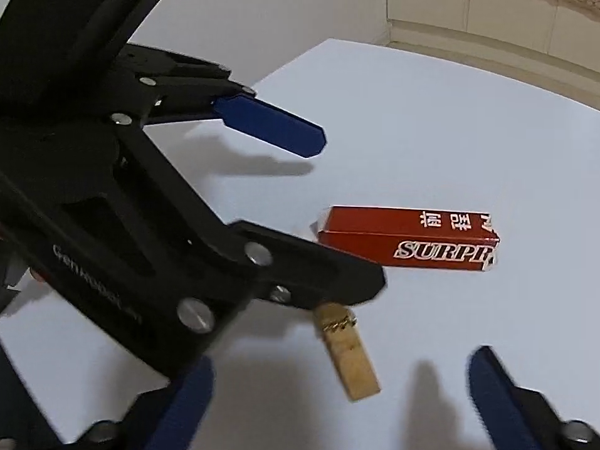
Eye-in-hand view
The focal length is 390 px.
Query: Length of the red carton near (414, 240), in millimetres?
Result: 83 millimetres
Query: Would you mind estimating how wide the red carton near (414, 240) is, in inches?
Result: 1.1 inches
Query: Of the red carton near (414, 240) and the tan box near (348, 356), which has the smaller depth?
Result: The tan box
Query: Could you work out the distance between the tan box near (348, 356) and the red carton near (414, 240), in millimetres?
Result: 59 millimetres
